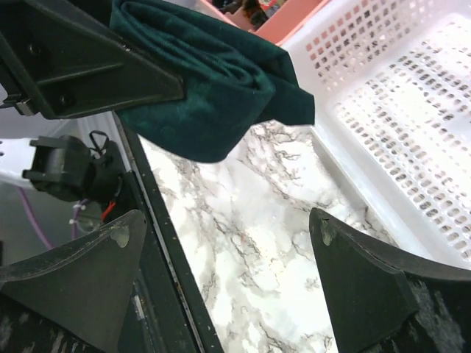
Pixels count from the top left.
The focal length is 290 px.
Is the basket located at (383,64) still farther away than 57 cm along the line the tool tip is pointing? No.
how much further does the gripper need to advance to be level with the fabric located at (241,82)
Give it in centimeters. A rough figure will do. 7 cm.
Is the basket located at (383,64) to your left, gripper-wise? No.
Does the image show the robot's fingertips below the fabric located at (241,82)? Yes.
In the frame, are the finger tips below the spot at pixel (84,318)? No.
